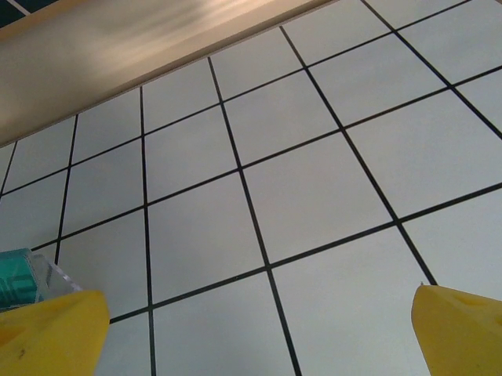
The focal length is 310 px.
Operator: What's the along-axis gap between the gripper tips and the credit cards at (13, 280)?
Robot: 100 millimetres
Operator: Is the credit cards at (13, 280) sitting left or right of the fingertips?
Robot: left
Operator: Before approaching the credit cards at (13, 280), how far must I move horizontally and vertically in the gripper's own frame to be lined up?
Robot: left 172 millimetres / down 83 millimetres
